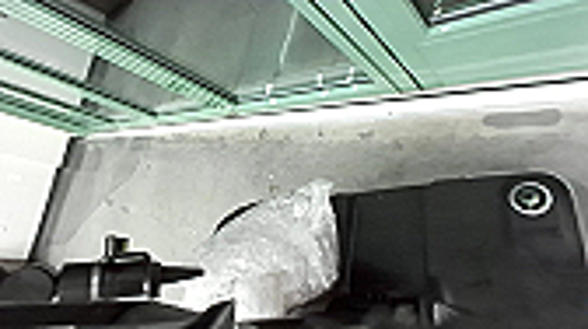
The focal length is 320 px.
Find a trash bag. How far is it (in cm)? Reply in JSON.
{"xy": [267, 257], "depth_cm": 52.7}
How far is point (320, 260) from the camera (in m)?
0.537
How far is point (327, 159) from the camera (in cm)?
111.6
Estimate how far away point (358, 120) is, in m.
1.072
